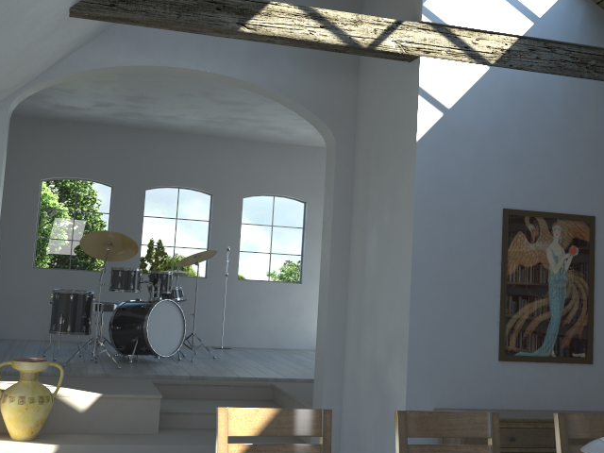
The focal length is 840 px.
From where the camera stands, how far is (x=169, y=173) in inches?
459

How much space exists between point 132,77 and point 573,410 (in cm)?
523

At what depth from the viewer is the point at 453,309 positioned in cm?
572

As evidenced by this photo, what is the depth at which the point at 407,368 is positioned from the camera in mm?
5607

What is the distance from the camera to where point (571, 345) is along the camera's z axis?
5.95 metres

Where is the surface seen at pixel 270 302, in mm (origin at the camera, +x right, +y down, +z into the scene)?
(-449, 1074, 11966)

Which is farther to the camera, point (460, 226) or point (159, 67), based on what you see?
point (159, 67)

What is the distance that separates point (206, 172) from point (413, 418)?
8623 mm

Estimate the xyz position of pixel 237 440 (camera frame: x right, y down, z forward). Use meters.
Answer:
(-0.54, 1.76, 7.04)

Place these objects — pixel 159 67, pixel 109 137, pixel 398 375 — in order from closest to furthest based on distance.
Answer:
pixel 398 375 < pixel 159 67 < pixel 109 137

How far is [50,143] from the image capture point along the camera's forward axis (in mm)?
11226

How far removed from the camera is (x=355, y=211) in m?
6.82

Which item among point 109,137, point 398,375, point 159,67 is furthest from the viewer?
point 109,137

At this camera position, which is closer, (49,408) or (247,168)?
(49,408)

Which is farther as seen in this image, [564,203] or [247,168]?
[247,168]

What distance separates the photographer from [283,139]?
11753mm

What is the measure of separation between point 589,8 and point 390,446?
3.48 meters

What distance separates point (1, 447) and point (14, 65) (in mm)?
2866

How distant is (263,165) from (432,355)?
6748mm

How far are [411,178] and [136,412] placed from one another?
3126mm

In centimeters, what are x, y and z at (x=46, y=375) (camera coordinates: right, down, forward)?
(-239, 139, 790)

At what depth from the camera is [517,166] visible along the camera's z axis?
5.90m

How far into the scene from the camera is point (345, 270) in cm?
686
